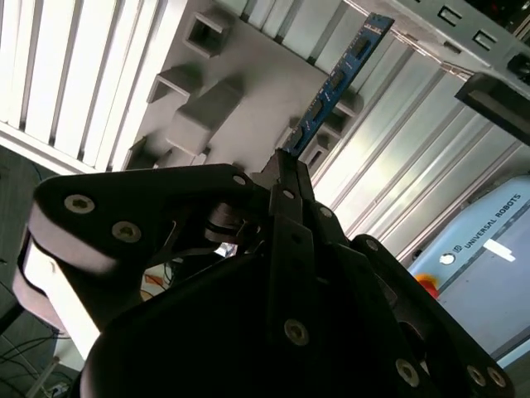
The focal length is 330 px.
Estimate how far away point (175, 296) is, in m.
0.070
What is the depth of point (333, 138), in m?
0.368
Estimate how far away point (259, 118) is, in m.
0.366
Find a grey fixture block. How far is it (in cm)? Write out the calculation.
Location: (199, 118)
Edges: (189, 101), (221, 125)
Span in the image = √((221 − 189)² + (125 − 101)²) = 40 px
Physical span ≈ 3.1 cm
Depth = focal length × physical span / span in the image = 330 × 3.1 / 40 = 25.6 cm
